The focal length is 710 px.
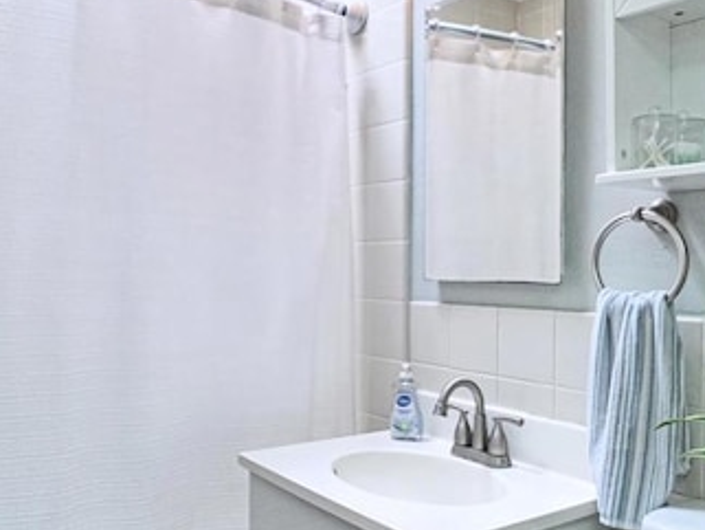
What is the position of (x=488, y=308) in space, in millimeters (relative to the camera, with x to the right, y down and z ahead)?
(319, 106, 1657)

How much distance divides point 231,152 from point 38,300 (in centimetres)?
60

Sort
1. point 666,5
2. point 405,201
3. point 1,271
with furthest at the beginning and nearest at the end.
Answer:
point 405,201 > point 1,271 > point 666,5

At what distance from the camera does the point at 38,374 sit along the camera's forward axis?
5.04 feet

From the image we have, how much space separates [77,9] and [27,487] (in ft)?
3.50

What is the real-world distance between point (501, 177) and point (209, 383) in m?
0.88

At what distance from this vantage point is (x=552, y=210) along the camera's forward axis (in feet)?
4.96

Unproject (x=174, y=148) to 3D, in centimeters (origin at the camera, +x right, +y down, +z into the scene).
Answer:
(-43, -28, 174)

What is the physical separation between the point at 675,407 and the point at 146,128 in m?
1.29

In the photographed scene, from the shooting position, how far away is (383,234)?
79.3 inches

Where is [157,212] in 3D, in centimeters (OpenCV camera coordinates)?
(-47, -12, 171)

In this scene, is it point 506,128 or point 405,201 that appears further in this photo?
point 405,201

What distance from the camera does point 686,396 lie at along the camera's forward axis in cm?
122

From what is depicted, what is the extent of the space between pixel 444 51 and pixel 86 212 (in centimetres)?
95

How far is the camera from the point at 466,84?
173 centimetres

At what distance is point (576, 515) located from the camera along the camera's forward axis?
4.00 feet

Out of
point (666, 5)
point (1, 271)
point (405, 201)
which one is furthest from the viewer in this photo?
point (405, 201)

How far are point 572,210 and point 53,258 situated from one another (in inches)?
44.4

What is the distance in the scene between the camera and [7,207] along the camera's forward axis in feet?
4.96

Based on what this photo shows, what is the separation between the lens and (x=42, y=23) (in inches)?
62.2

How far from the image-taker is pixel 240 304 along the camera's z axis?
1839mm

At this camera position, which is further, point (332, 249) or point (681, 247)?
point (332, 249)
